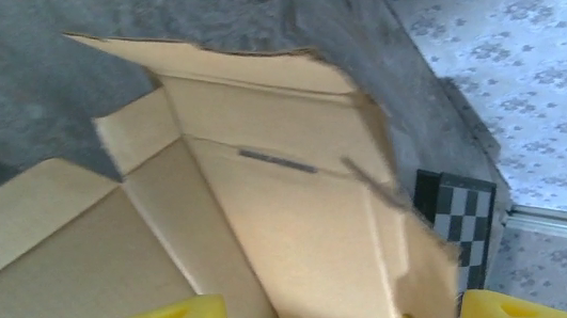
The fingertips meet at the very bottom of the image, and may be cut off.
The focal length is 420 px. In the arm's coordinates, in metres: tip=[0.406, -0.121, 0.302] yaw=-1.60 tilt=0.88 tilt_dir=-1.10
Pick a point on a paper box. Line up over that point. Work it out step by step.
Paper box: pixel (310, 209)
Where the gripper would land: (71, 200)
Gap right in the image ≈ 0.118 m
Gap up in the image ≈ -0.012 m
Image right, in the arm's axes = (cos(yaw), sin(yaw)) = (cos(-1.60), sin(-1.60)) = (-0.029, -1.000)
Image up, in the arm's axes = (-sin(yaw), cos(yaw)) = (1.000, -0.029)
Move = gap right × image right + gap up × image up = 0.118 × (-0.029, -1.000) + (-0.012) × (1.000, -0.029) = (-0.015, -0.118) m
Goal = tip + move = (0.406, -0.121) + (-0.015, -0.118) = (0.391, -0.239) m
Distance to move = √((-0.015)² + (-0.118)²) = 0.119 m
Lined up already (within 0.02 m)? 0.119 ≥ 0.02, so no
